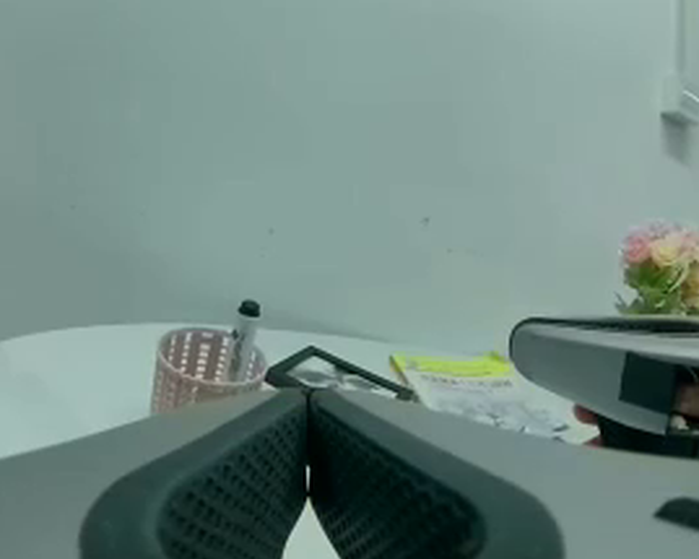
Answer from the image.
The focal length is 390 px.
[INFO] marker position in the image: (248, 318)
